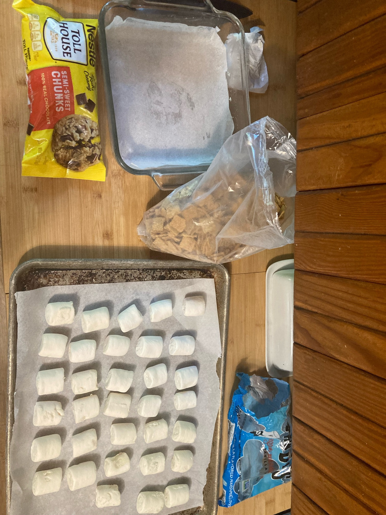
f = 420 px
Input: What distance is the blue marshmallow bag located at (257,439) from the camera at? [mm] Just the number.
Output: 612
Input: So how far away from us is the glass dish handle located at (173,179) in this picture? [mm] Just the number.
Output: 573
Input: Does pixel (374,31) sit beyond the 210 millimetres mark from the camera?
Output: yes
Input: the camera and pixel (136,57) less than 210 millimetres apart?
Output: no
Input: Pixel (317,261) or pixel (150,164): which one is farther away from the camera?
Output: pixel (150,164)
